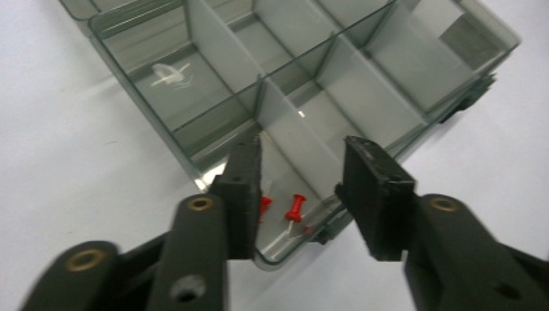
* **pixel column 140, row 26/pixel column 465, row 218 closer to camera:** Pixel column 465, row 218.
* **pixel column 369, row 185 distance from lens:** 7.5 cm.
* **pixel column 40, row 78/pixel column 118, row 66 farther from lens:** Pixel column 40, row 78.
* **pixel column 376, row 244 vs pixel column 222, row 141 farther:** Pixel column 222, row 141.
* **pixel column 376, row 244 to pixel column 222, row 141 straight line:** 10.3 cm.
